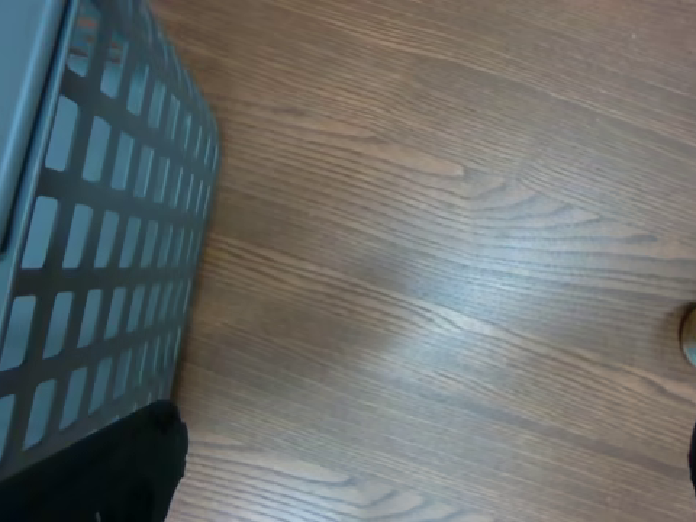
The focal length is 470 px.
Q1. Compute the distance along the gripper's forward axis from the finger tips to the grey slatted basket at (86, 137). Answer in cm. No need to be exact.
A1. Roughly 10 cm.

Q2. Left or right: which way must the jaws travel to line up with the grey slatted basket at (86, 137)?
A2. My answer: left.

